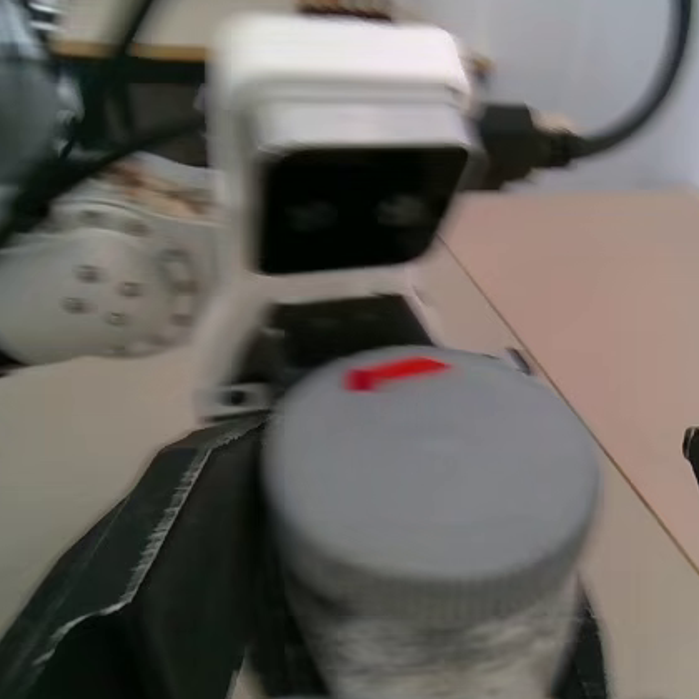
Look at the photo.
Q1. Does the lid measure less than 5.6 cm from side to side?
A. Yes B. No
A1. A. Yes

Q2. distance from camera to the lid?
A. 8.5 cm B. 15.3 cm
A2. A. 8.5 cm

